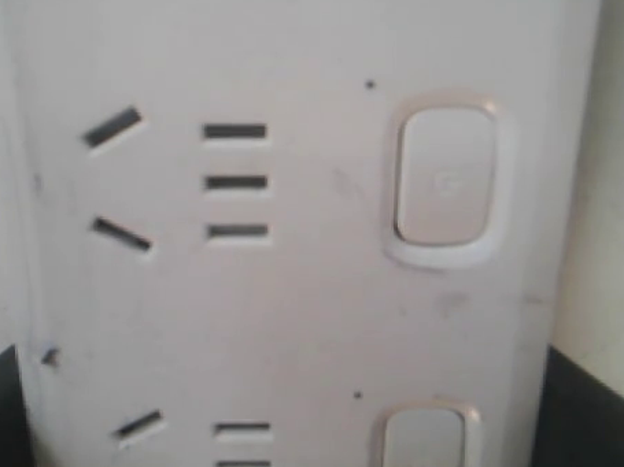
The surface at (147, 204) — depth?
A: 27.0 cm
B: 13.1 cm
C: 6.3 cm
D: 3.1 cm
C
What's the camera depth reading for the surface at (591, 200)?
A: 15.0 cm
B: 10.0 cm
B
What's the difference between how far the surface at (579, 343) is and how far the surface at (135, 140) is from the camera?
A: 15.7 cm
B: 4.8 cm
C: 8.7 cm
B
